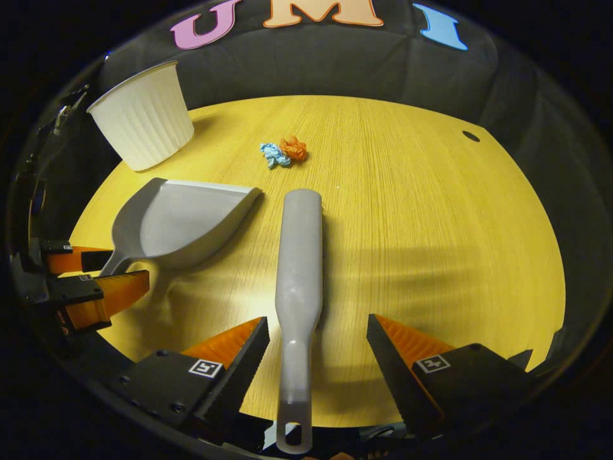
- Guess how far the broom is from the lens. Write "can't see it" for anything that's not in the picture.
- about 0.144 meters
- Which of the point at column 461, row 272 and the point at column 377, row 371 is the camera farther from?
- the point at column 461, row 272
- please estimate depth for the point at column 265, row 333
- about 0.133 meters
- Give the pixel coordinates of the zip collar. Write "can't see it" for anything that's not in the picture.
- can't see it
